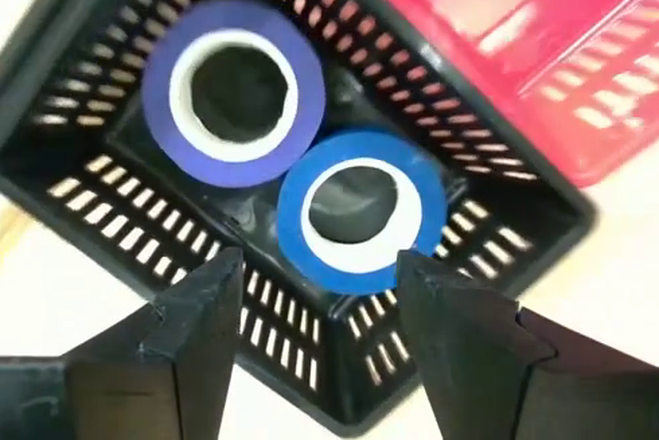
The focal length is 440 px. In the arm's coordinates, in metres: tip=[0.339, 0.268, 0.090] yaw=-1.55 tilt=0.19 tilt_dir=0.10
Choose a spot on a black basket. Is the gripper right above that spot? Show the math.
Black basket: pixel (92, 176)
Going straight down, the gripper lands at: (311, 230)
Error right in the image ≈ -0.080 m
Error up in the image ≈ 0.021 m
Image right, in the arm's axes = (cos(yaw), sin(yaw)) = (cos(-1.55), sin(-1.55)) = (0.021, -1.000)
Image up, in the arm's axes = (-sin(yaw), cos(yaw)) = (1.000, 0.021)
Move = error right × image right + error up × image up = -0.080 × (0.021, -1.000) + 0.021 × (1.000, 0.021) = (0.019, 0.080) m
Target = tip + move = (0.339, 0.268) + (0.019, 0.080) = (0.358, 0.348) m
Length of the move = √(0.019² + 0.080²) = 0.082 m
Lined up (within 0.02 m)? 0.082 ≥ 0.02, so no
